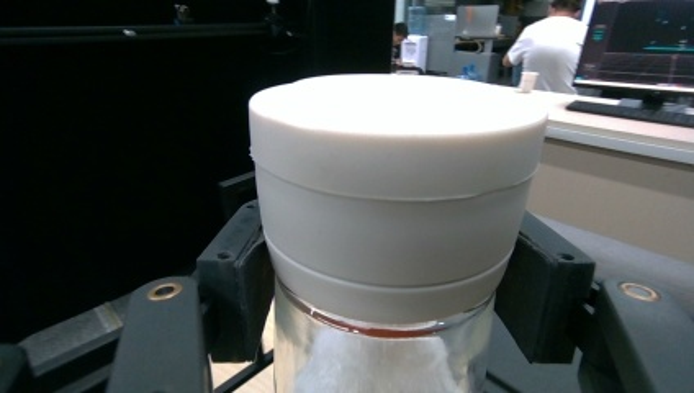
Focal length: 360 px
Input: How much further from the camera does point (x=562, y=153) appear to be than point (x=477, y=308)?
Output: 1.33 m
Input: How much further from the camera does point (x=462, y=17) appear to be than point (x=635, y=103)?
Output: 3.15 m
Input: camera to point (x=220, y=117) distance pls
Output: 1.37 m
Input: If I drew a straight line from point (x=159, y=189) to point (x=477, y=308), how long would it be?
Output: 1.41 m
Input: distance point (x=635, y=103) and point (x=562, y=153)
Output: 0.48 m
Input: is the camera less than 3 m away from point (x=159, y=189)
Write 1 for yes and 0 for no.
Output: 1
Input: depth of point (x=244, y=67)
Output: 1.38 m
